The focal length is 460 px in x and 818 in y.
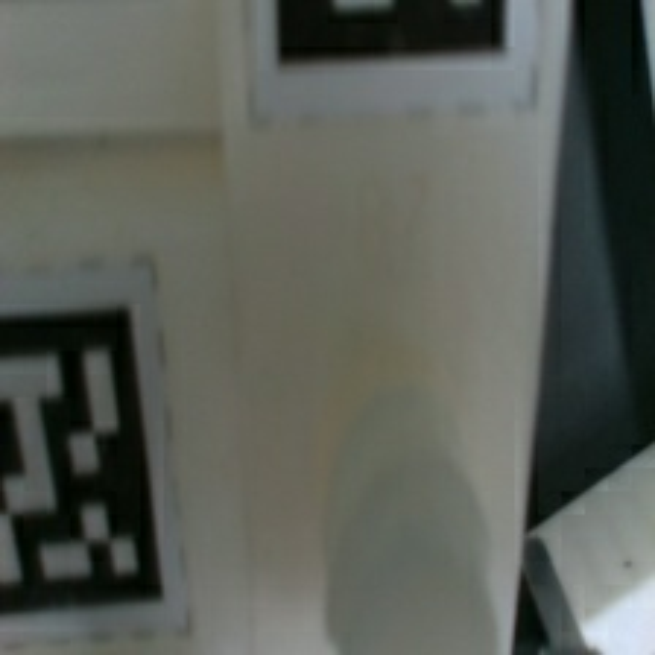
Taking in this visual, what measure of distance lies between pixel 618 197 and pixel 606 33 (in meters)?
0.030

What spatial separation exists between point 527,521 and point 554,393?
0.031m

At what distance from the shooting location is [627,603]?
0.487 ft

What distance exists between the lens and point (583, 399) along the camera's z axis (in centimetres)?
16.5

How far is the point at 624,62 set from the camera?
0.455 feet

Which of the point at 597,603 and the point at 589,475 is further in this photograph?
the point at 589,475

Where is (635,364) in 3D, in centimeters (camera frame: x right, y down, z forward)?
(10.6, 0.8, 16.2)

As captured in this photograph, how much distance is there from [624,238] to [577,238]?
16 mm

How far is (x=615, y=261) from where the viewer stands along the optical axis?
0.503 feet

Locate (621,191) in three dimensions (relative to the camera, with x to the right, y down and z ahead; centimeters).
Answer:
(9.2, -2.3, 14.8)

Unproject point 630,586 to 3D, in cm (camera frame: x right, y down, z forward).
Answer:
(9.6, 4.8, 14.9)

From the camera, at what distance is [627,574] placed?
0.151 m

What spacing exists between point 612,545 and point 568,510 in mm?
17

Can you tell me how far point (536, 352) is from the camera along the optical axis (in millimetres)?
159

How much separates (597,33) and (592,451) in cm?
8.3

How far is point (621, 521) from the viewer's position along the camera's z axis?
161 mm

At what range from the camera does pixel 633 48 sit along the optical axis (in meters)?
0.138

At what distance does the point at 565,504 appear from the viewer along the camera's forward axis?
175mm

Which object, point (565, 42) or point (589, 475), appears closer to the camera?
point (565, 42)

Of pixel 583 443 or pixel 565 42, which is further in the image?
pixel 583 443

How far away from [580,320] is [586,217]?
0.80 inches
